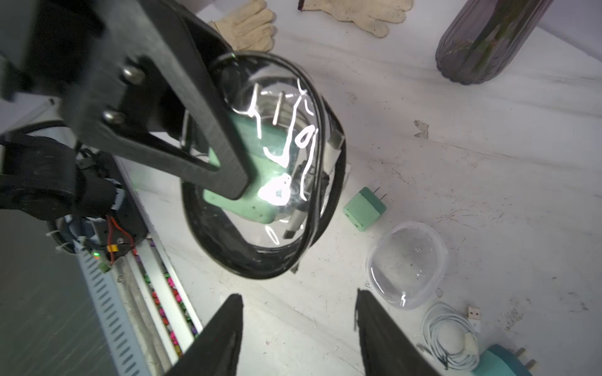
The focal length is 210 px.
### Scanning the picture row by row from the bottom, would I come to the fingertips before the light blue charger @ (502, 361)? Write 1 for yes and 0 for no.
0

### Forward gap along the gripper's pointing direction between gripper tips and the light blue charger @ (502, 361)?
6.3 cm

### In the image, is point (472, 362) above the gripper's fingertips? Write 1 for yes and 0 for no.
0

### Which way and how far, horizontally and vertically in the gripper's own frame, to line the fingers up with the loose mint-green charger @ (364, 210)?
Right 9.0 cm; down 7.2 cm

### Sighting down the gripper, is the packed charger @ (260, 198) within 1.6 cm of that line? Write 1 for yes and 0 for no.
0

